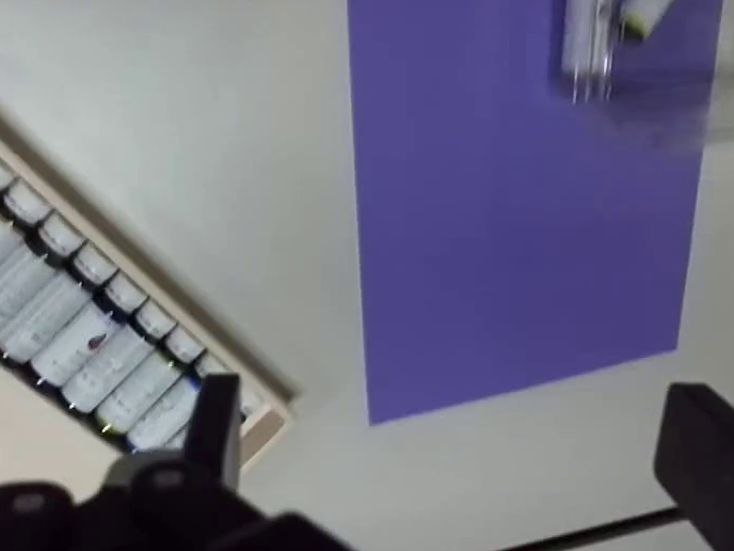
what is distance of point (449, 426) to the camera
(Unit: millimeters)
approx. 578 mm
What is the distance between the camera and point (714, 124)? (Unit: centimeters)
approx. 57.7 cm
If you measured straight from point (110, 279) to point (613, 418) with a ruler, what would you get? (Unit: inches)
approx. 16.4 in
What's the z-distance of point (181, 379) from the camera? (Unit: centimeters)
approx. 46.2 cm
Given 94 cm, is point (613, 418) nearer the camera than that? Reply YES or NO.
YES
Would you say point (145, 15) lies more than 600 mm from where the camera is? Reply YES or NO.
NO
